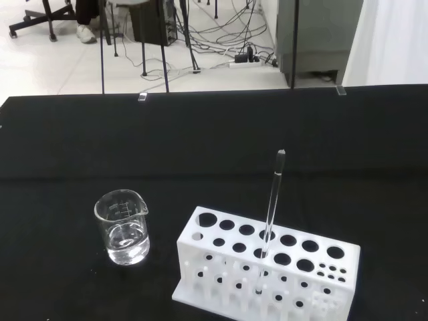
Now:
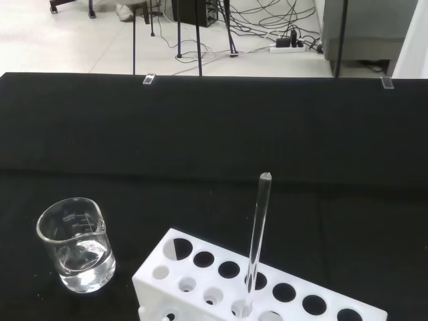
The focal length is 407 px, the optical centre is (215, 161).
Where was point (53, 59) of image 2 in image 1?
[20, 83]
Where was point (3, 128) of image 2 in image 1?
[22, 145]
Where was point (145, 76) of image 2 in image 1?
[139, 94]
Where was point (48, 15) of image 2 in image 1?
[7, 39]
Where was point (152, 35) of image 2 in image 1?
[116, 55]
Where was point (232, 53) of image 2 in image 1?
[195, 70]
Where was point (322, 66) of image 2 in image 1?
[279, 78]
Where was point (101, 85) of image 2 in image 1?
[101, 104]
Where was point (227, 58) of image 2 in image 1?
[190, 74]
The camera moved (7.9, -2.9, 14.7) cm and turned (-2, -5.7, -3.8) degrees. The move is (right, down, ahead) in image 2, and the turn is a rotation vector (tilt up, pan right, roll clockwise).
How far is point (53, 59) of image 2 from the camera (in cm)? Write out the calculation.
In image 1: (20, 83)
Lens distortion: small
Without the rotation = (20, 83) rotated by (2, 5.7, 3.8) degrees = (72, 61)
Shift in x = 72 - 53 = 19 px
Pixels from centre = 72 - 215 = -143 px
Depth = (focal length × move right - pixels from centre × move ahead) / shift = (407 × 7.9 - (-143) × 14.7) / 19 = (3215.3 - (-2102.1)) / 19 = 5317.4 / 19 = 279.9 cm
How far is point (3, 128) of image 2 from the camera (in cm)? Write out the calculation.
In image 1: (22, 145)
Lens distortion: small
Without the rotation = (22, 145) rotated by (2, 5.7, 3.8) degrees = (71, 121)
Shift in x = 71 - 3 = 68 px
Pixels from centre = 71 - 215 = -144 px
Depth = (focal length × move right - pixels from centre × move ahead) / shift = (407 × 7.9 - (-144) × 14.7) / 68 = (3215.3 - (-2116.8)) / 68 = 5332.1 / 68 = 78.4 cm
